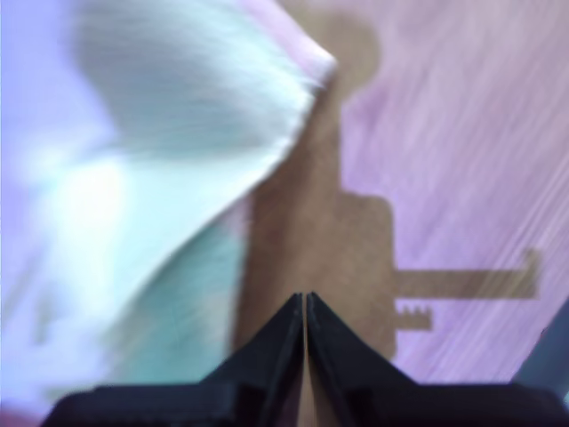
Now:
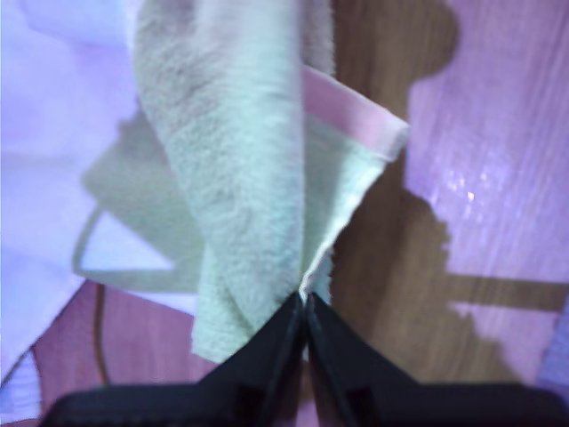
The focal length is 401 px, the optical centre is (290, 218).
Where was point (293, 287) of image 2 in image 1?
moved
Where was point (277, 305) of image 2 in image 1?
moved
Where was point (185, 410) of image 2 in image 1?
on the gripper
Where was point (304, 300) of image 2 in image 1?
on the gripper
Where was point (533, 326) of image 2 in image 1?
out of view
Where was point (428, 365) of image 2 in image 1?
out of view
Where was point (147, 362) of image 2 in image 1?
out of view
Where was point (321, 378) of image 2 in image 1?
on the gripper
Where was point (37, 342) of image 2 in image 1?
out of view
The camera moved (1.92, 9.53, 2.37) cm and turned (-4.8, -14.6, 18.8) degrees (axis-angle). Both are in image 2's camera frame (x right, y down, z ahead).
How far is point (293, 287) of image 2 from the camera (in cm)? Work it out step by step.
Match in image 1: it moved, so can't triangulate
Estimated depth ≈ 12.6 cm
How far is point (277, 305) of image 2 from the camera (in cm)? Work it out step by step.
Match in image 1: it moved, so can't triangulate
Estimated depth ≈ 12.6 cm
